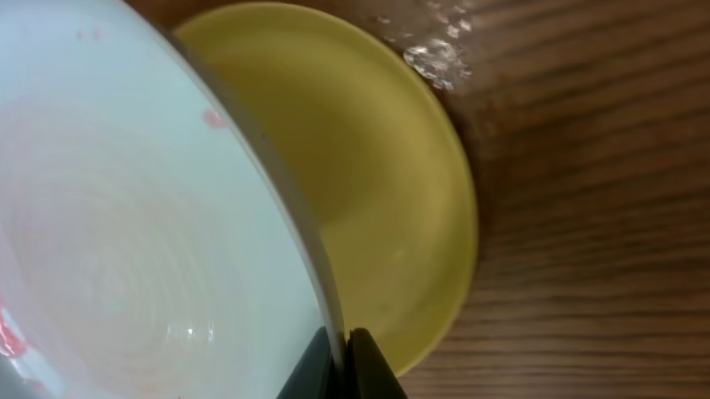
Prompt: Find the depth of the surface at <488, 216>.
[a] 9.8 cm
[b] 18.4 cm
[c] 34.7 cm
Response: [b] 18.4 cm

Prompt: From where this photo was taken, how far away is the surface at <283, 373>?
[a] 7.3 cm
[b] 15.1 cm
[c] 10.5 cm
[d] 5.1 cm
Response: [c] 10.5 cm

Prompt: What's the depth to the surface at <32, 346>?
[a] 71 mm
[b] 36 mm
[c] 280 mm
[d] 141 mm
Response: [d] 141 mm

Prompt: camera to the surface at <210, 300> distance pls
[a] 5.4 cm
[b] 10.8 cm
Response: [b] 10.8 cm

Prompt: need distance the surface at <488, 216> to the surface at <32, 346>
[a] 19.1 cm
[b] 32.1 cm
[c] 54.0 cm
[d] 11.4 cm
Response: [a] 19.1 cm

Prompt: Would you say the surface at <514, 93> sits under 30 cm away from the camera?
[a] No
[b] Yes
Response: [b] Yes

